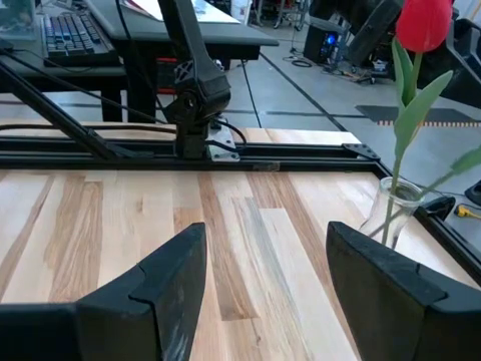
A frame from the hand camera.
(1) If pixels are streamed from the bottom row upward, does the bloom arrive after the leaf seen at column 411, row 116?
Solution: Yes
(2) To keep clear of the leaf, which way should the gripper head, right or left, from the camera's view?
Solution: Left
